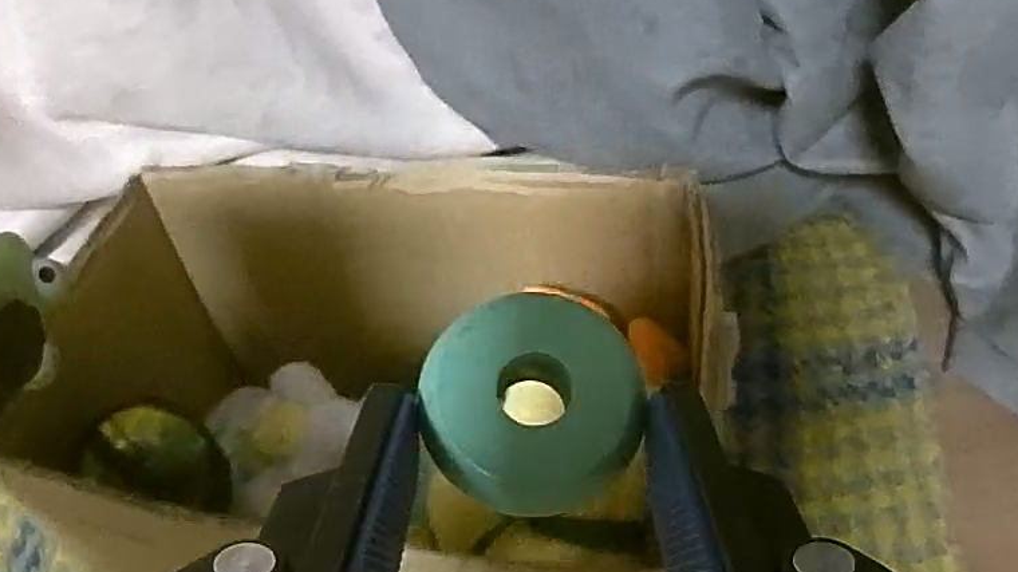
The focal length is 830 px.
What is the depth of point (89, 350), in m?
0.284
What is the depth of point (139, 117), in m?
0.393
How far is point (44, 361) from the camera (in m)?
0.158
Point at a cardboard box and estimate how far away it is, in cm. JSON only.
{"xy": [208, 280], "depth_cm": 35.5}
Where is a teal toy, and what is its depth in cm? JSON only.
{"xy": [528, 383], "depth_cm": 12.5}
